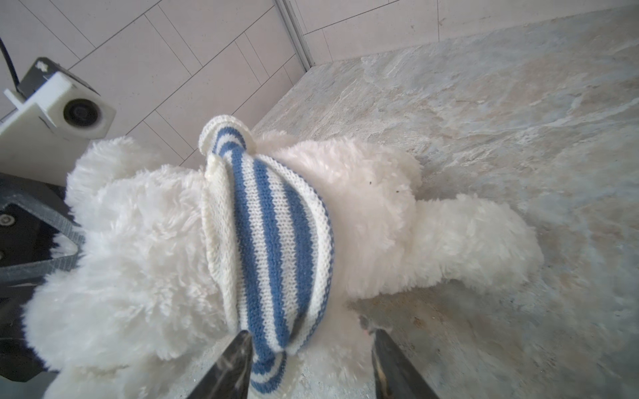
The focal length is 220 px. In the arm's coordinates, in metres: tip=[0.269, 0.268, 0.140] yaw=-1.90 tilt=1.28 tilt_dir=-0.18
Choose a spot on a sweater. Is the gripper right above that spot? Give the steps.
Sweater: pixel (274, 261)
Going straight down, the gripper lands at: (380, 391)
Offset right in the picture ≈ -0.004 m
Offset up in the picture ≈ 0.026 m
Picture right, in the arm's axes = (cos(yaw), sin(yaw)) = (cos(-1.90), sin(-1.90)) = (-0.323, -0.946)
Picture up, in the arm's axes = (-sin(yaw), cos(yaw)) = (0.946, -0.323)
Move = offset right · picture right + offset up · picture up = -0.004 · (-0.323, -0.946) + 0.026 · (0.946, -0.323) = (0.026, -0.005) m
Goal = tip + move = (0.269, 0.268) + (0.026, -0.005) = (0.295, 0.263) m
Length of the move = √(0.026² + (-0.005)²) = 0.026 m
Lined up (within 0.02 m)? 0.026 ≥ 0.02, so no
